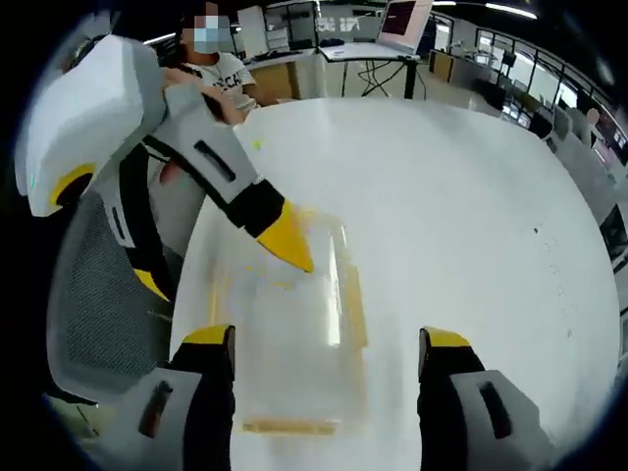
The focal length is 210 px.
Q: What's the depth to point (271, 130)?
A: Close to 41.8 centimeters.
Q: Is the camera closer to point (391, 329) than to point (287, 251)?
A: No
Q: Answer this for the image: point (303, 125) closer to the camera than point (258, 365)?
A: No
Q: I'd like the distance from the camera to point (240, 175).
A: It's about 8.9 centimeters away.
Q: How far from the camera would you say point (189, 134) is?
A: Around 7.2 centimeters.
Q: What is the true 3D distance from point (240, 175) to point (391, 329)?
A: Roughly 19.3 centimeters in a straight line.
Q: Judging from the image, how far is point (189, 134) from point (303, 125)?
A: That's roughly 40.2 centimeters.
